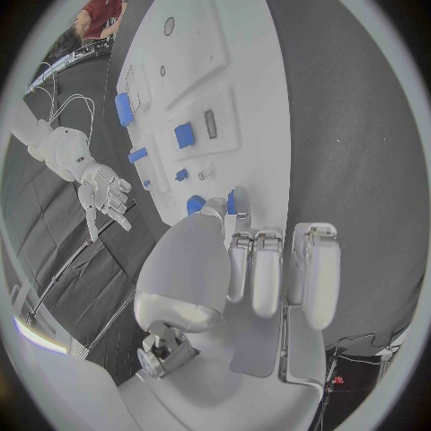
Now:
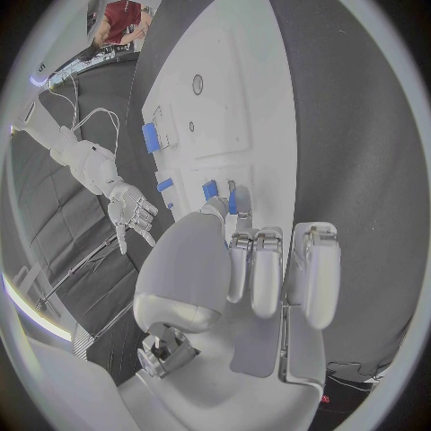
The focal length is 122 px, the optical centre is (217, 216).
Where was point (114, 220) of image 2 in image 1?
[84, 203]
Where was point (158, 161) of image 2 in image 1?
[132, 135]
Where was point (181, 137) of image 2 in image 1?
[153, 92]
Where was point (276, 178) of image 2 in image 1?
[262, 90]
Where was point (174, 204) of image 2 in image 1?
[151, 180]
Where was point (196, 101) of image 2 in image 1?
[167, 42]
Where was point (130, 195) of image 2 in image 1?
[103, 175]
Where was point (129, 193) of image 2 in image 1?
[102, 173]
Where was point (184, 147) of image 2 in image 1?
[156, 102]
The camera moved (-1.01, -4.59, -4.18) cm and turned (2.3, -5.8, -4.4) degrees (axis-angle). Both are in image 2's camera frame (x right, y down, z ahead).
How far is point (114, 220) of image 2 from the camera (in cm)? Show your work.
Match in image 1: (84, 203)
Lens distortion: too large to triangulate
Depth ≈ 24.5 cm
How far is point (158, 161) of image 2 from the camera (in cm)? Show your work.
Match in image 1: (132, 135)
Lens distortion: too large to triangulate
Depth ≈ 32.8 cm
